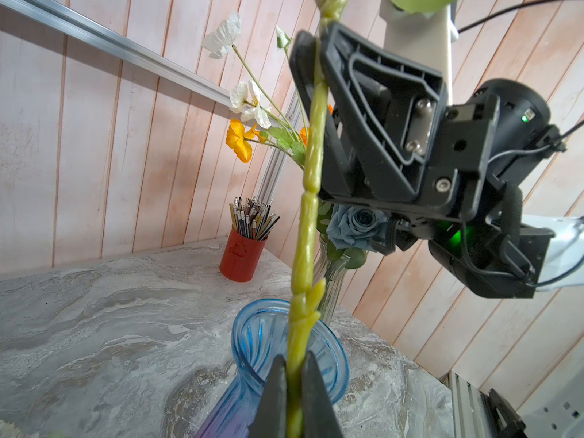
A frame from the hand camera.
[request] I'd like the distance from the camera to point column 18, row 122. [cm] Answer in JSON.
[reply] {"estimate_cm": 36.2}
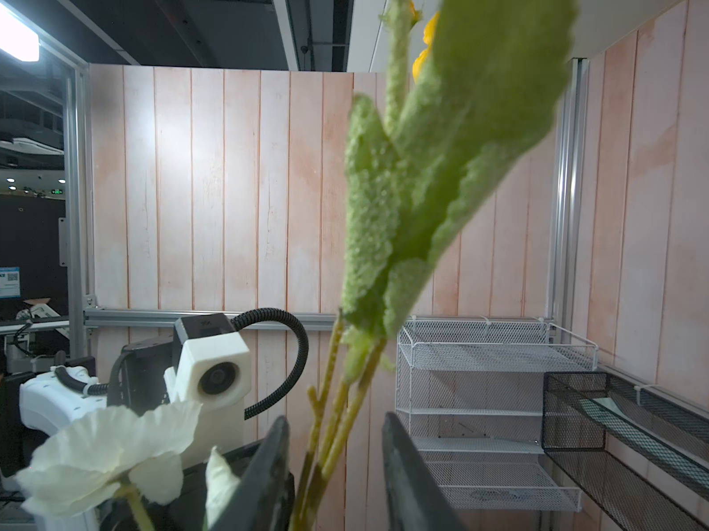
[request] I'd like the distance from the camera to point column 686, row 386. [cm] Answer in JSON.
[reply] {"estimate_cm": 46.9}
